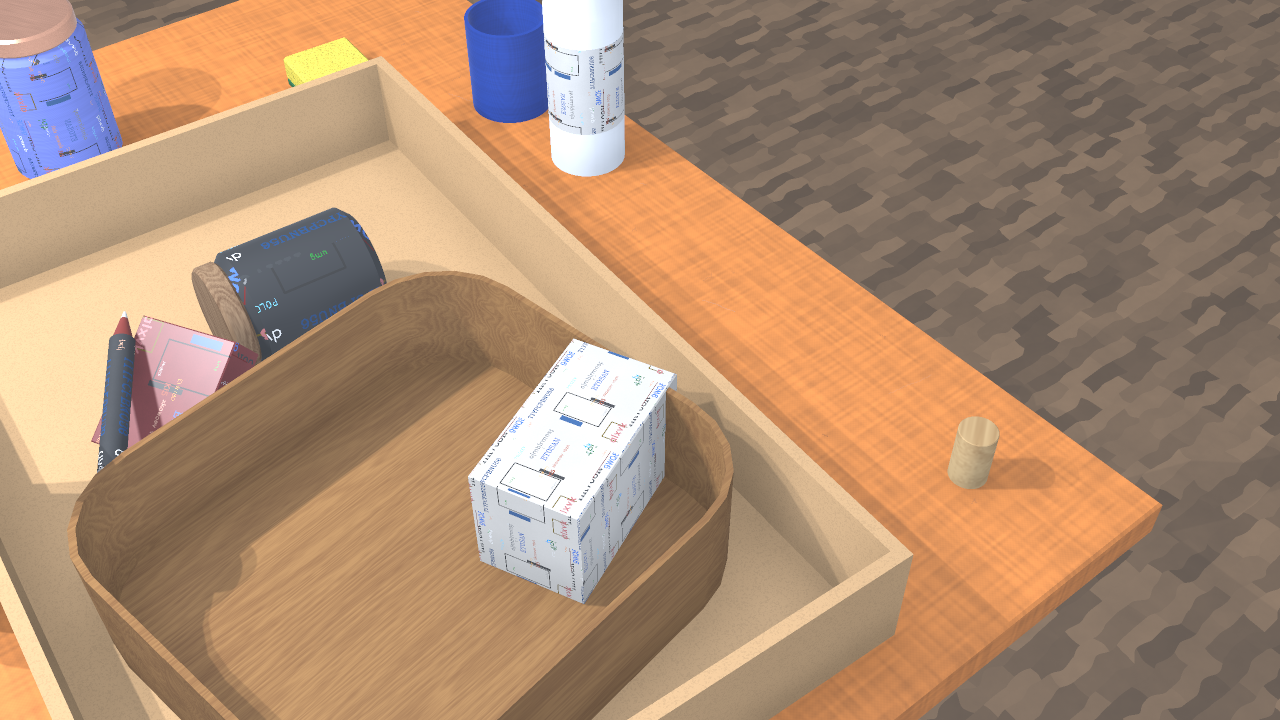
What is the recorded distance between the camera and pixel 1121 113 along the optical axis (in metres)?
2.36

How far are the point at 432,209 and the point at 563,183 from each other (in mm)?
106

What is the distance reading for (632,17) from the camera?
2.60 metres

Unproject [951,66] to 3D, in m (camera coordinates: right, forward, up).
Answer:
(0.586, 2.467, 0.552)

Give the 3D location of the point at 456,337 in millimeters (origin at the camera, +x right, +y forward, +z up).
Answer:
(-123, 876, 15)

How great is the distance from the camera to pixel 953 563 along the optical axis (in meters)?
0.78

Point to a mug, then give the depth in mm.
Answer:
[507,59], 1059 mm

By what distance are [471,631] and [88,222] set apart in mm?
458

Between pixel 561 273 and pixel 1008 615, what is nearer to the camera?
pixel 1008 615

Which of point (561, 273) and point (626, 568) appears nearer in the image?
point (626, 568)

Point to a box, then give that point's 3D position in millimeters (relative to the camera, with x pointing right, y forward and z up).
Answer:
[572, 470], at (-37, 720, -61)

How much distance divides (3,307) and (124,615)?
38.1 cm

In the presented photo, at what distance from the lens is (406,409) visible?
85.9 centimetres

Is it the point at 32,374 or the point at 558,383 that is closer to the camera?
the point at 558,383

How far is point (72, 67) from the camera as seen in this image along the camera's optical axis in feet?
3.24

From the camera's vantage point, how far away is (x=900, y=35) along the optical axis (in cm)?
254.6

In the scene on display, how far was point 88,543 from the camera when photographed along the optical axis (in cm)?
71.1

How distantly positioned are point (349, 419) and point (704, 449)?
0.24m

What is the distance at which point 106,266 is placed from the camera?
0.97m
